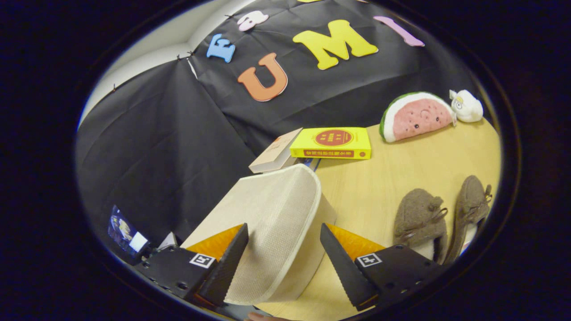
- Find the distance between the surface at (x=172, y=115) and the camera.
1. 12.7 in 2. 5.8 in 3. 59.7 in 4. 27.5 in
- 4
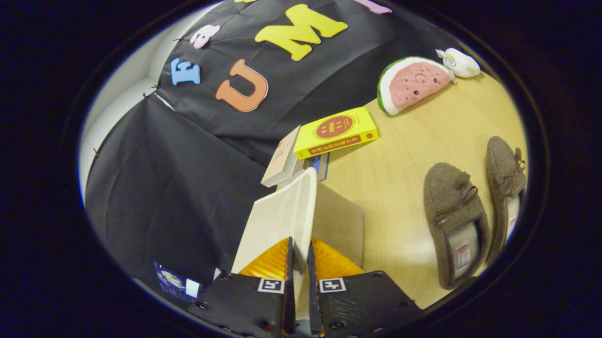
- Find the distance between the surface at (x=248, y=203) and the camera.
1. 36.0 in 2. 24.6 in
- 1
